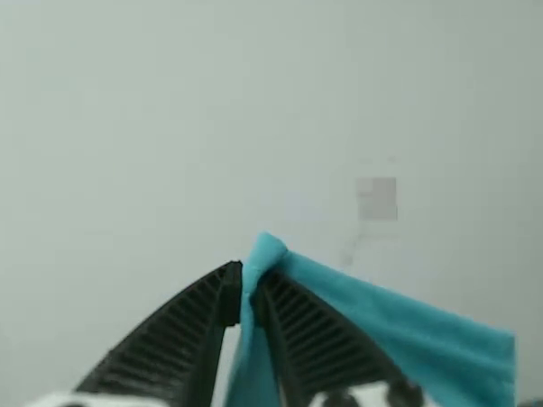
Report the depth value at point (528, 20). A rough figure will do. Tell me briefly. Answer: From the lens, point (528, 20) is about 42 centimeters away.
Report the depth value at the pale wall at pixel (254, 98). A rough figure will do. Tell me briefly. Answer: From the lens, the pale wall at pixel (254, 98) is about 41 centimeters away.
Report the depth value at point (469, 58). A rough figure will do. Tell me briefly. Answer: From the lens, point (469, 58) is about 42 centimeters away.
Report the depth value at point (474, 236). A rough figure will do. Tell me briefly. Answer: From the lens, point (474, 236) is about 40 centimeters away.
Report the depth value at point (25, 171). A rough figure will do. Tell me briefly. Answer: From the lens, point (25, 171) is about 41 centimeters away.
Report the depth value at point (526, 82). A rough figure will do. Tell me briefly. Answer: From the lens, point (526, 82) is about 42 centimeters away.
